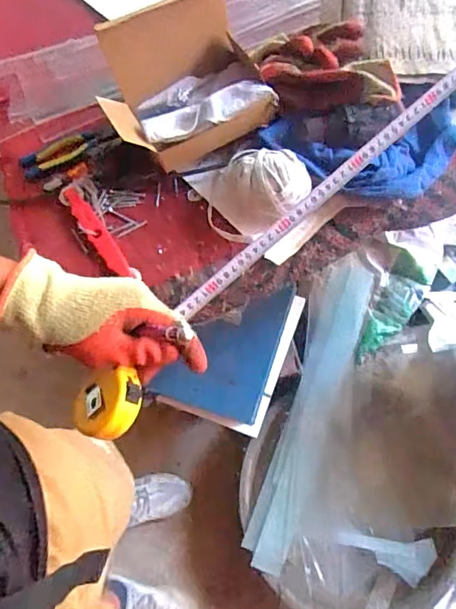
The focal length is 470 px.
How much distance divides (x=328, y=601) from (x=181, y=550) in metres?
0.410

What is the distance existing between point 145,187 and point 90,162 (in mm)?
88

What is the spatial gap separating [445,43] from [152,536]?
132.4 cm

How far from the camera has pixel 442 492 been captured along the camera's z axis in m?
1.161

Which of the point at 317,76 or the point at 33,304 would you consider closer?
the point at 33,304

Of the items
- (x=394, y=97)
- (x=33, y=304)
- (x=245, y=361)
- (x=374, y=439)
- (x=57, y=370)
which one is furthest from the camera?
(x=57, y=370)

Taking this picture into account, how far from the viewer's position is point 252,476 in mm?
1220

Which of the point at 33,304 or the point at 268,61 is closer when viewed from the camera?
the point at 33,304

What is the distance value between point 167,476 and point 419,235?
94.1 cm

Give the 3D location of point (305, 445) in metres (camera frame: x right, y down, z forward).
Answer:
(0.208, 0.366, 1.285)

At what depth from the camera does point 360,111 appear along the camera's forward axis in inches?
24.11

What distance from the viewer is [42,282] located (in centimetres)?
46.5

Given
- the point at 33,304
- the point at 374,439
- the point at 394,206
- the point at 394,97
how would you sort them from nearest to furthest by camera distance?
1. the point at 33,304
2. the point at 394,97
3. the point at 394,206
4. the point at 374,439

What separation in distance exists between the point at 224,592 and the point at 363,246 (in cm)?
96.1

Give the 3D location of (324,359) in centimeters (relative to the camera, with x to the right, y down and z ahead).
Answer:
(27.7, 15.4, 135.2)

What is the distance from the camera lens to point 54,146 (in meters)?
0.752

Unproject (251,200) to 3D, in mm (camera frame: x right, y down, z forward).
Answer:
(32, -140, 619)

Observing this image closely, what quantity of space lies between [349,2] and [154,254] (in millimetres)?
485

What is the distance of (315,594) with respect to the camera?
3.741ft

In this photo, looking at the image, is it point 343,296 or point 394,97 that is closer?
point 394,97

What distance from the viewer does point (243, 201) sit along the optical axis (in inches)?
24.92

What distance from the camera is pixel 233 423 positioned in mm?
1131

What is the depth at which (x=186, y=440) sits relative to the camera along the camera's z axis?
1389mm
